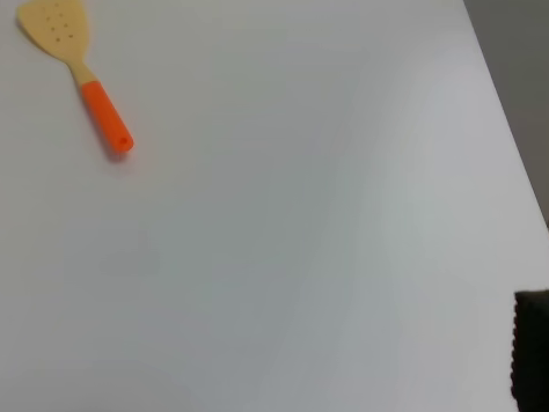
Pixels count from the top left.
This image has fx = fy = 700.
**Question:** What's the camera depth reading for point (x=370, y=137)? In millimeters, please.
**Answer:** Roughly 469 millimetres from the viewpoint.

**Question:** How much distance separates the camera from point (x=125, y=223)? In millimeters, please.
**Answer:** Around 422 millimetres.

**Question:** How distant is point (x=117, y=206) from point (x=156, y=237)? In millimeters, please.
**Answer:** That's roughly 37 millimetres.

